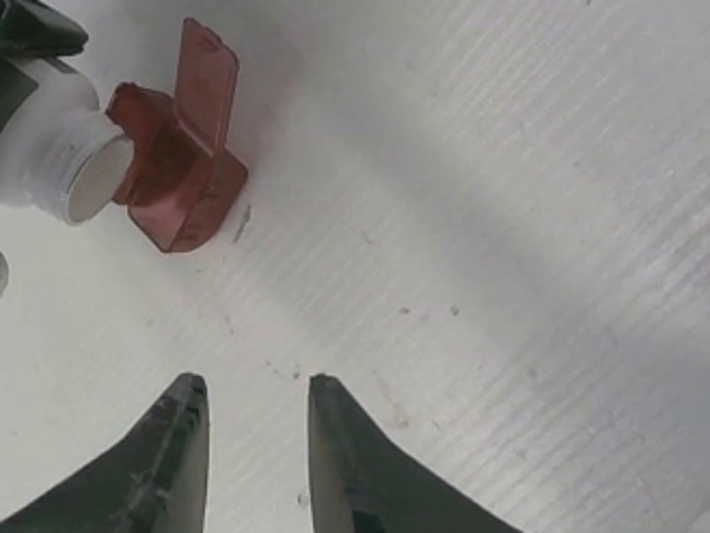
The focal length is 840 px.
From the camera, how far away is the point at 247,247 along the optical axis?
0.976 ft

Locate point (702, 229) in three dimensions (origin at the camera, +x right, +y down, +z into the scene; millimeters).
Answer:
(87, -9, 220)

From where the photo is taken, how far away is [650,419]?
0.745 ft

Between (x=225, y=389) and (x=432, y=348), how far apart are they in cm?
8.6

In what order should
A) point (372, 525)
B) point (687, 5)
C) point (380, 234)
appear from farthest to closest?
point (380, 234)
point (687, 5)
point (372, 525)

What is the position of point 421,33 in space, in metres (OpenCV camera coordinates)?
(0.020, -0.071, 0.260)

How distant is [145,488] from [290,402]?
0.656 feet

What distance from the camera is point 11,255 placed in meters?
0.37

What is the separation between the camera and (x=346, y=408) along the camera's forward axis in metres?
0.12

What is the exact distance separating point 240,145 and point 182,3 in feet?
0.20

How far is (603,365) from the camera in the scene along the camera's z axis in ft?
0.77

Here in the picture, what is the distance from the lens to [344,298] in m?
0.28

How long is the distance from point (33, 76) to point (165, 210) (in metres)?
0.06

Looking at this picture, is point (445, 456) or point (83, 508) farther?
point (445, 456)

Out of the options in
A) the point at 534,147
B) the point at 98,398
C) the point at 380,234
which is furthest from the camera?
the point at 98,398

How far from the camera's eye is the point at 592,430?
0.23m

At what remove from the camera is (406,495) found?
92 mm

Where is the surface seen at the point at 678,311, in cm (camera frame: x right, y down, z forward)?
(8.2, 1.2, 22.3)

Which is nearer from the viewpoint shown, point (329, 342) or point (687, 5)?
point (687, 5)

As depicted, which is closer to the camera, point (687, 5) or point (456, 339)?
point (687, 5)

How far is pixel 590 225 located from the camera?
235 millimetres
